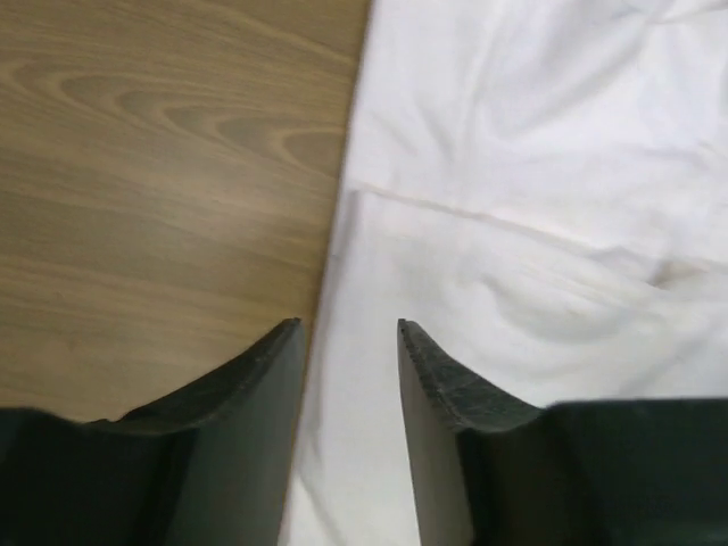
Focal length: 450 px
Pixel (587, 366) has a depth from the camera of 0.284 metres.
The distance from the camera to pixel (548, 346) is 0.278 metres.
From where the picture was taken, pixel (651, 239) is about 0.284 metres away.
